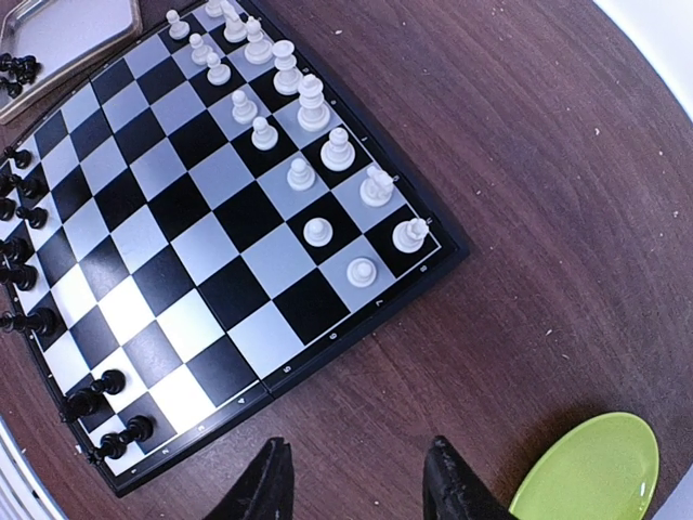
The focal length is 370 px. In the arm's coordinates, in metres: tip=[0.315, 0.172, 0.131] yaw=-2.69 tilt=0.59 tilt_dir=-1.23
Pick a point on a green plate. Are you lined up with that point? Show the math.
Green plate: pixel (590, 471)
Going straight down, the gripper lands at: (343, 384)
Offset right in the image ≈ 0.187 m
Offset up in the image ≈ -0.089 m
Image right, in the arm's axes = (cos(yaw), sin(yaw)) = (cos(-2.69), sin(-2.69)) = (-0.900, -0.436)
Image up, in the arm's axes = (-sin(yaw), cos(yaw)) = (0.436, -0.900)
Move = offset right × image right + offset up × image up = 0.187 × (-0.900, -0.436) + (-0.089) × (0.436, -0.900) = (-0.207, -0.001) m
New position = tip + move = (0.315, 0.172) + (-0.207, -0.001) = (0.108, 0.171) m
Distance to move = √((-0.207)² + (-0.001)²) = 0.207 m
Lined up (within 0.02 m)? 0.207 ≥ 0.02, so no
